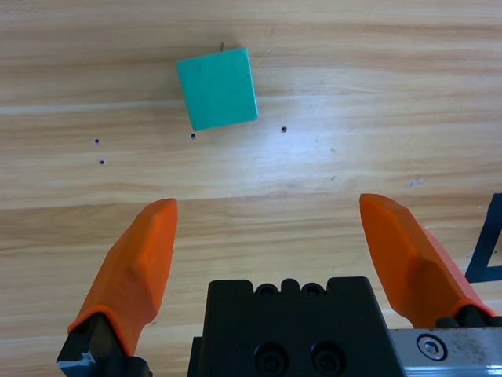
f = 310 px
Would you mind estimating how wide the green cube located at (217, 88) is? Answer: 4.0 centimeters
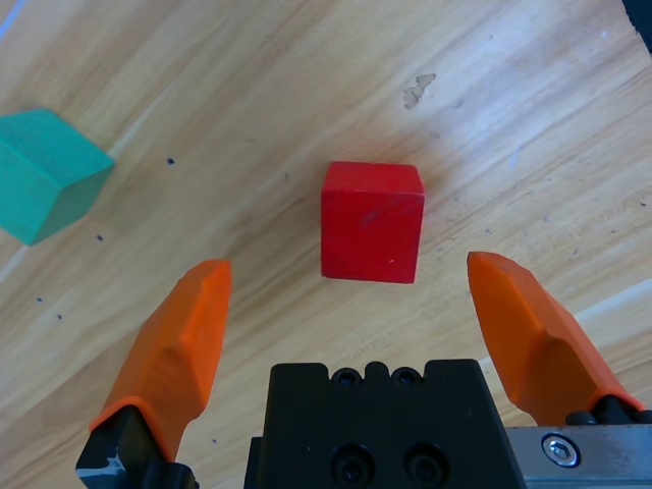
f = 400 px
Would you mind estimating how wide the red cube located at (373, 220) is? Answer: 3.9 centimeters
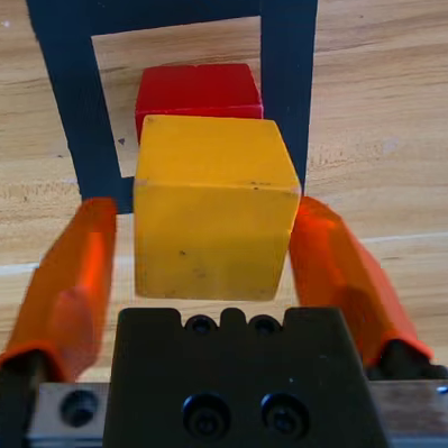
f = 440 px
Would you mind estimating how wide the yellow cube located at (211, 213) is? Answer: 4.0 centimeters
